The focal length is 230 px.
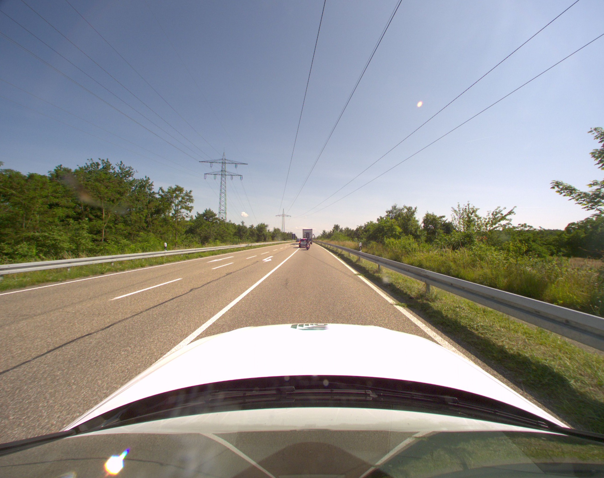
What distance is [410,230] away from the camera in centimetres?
2254

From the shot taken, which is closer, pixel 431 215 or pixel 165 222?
pixel 431 215

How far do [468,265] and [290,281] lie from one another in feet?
24.3

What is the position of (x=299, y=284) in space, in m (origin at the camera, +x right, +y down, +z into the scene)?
(-0.22, 1.52, 7.38)

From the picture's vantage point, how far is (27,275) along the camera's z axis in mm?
8508

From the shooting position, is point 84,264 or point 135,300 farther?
point 84,264

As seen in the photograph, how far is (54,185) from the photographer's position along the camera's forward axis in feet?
59.1

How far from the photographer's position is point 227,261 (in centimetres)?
1541

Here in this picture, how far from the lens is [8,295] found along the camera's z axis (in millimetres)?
6517

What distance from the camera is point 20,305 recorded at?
5.45 m

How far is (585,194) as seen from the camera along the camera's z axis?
779 centimetres

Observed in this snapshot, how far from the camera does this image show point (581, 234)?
1654 inches

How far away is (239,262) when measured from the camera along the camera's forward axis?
14447mm

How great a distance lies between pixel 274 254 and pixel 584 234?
58.5m

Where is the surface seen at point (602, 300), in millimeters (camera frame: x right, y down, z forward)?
(6445, 1344, 4918)

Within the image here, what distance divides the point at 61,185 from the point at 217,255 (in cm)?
1371

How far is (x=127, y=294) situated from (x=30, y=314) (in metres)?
1.79

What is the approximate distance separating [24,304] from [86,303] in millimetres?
1472

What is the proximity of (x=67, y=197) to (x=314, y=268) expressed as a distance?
21.9 m

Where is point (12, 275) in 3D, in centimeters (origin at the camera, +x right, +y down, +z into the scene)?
(-1013, 130, 780)

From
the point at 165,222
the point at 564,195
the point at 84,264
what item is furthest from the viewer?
the point at 165,222

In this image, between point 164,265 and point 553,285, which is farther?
point 164,265

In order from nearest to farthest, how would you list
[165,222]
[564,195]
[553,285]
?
[553,285], [564,195], [165,222]
